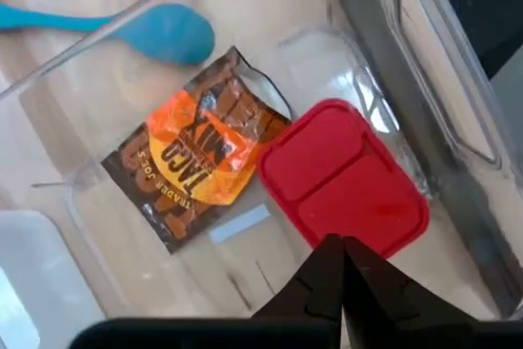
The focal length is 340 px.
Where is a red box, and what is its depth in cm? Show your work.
Position in the image: (344, 194)
Endpoints: (293, 124), (393, 255)
Apparent span = √((393 − 293)² + (255 − 124)²) = 165 px
True span ≈ 6.4 cm
Depth = focal length × true span / apparent span = 340 × 6.4 / 165 = 13.2 cm
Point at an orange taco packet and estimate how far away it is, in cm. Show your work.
Position in the image: (198, 148)
Endpoints: (166, 101), (242, 193)
Apparent span = √((242 − 166)² + (193 − 101)²) = 119 px
True span ≈ 7.5 cm
Depth = focal length × true span / apparent span = 340 × 7.5 / 119 = 21.4 cm
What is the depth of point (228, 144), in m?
0.201
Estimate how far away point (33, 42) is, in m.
0.235
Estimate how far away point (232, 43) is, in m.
0.217
